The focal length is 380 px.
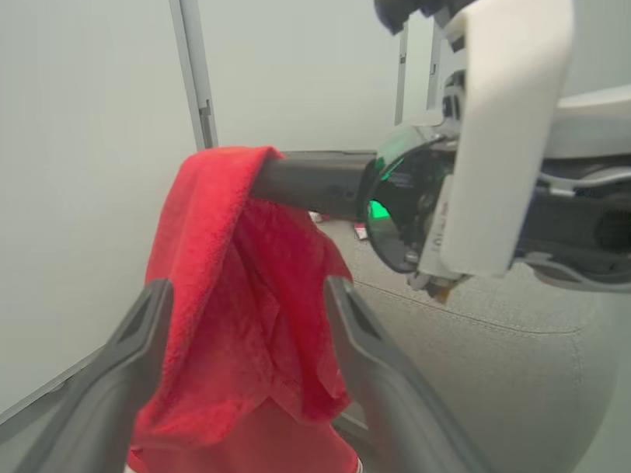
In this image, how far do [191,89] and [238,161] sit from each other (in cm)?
70.8

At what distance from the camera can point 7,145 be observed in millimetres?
490

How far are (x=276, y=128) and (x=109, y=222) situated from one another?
51.2cm

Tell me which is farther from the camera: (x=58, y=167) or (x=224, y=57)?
(x=224, y=57)

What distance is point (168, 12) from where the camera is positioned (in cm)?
66.5

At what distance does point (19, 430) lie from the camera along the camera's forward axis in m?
0.619

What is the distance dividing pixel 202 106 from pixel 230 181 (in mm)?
732

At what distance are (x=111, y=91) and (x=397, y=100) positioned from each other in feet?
3.959

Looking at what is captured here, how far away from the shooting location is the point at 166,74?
695 millimetres

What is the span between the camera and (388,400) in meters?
0.067

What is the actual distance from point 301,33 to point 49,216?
0.760m

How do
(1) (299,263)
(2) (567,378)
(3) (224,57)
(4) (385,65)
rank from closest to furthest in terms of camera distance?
(1) (299,263) < (2) (567,378) < (3) (224,57) < (4) (385,65)

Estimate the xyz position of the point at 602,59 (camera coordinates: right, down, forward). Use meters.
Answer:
(0.758, -0.472, 1.106)

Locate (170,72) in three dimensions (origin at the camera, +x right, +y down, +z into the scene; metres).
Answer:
(-0.282, -0.321, 0.704)

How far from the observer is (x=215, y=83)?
0.802 metres

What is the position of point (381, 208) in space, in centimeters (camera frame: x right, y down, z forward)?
(2.2, -1.0, 13.9)

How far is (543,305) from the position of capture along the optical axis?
40.2 cm

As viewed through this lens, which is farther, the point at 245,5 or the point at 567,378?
the point at 245,5

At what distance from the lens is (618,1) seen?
1033mm

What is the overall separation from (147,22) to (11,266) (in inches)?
18.94

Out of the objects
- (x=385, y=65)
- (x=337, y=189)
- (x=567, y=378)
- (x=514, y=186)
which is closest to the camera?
(x=514, y=186)

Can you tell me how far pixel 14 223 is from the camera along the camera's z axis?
20.63 inches

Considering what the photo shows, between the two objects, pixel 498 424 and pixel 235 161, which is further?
pixel 498 424
